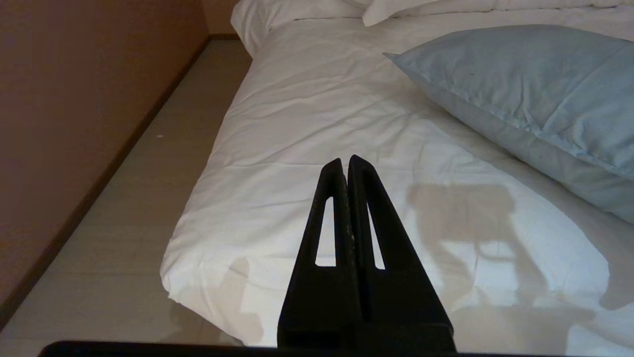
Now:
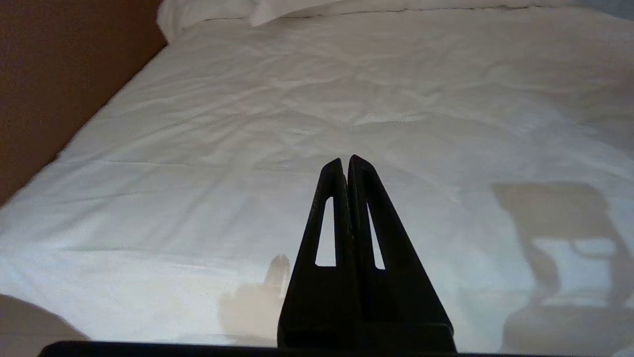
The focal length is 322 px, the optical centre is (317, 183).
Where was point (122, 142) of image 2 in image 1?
[285, 144]
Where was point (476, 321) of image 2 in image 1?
out of view
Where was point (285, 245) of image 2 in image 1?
[516, 248]
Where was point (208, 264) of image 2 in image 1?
[439, 269]
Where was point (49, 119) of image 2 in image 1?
[108, 122]
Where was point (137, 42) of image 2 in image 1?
[179, 43]
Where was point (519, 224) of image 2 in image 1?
out of view
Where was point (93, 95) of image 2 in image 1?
[143, 97]
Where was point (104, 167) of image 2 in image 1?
[283, 170]
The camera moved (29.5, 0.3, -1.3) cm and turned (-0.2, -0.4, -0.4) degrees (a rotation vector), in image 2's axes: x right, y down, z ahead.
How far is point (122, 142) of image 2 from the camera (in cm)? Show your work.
Match in image 1: (285, 144)
Lens distortion: small
With the camera's turn undone = (285, 144) rotated by (0.2, 0.4, 0.4) degrees = (288, 143)
Parallax in x = 288 − 122 = 166 px
Pixels from centre = 288 − 317 = -29 px
Depth = (focal length × move right − pixels from centre × move ahead) ÷ parallax = (322 × 29.5 − (-29) × (-1.3)) ÷ 166 = (9499 − 37.7) ÷ 166 = 9461.3 ÷ 166 = 57.0 cm
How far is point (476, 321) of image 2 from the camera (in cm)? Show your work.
Match in image 1: out of view, so can't triangulate
Estimated depth ≈ 39.1 cm
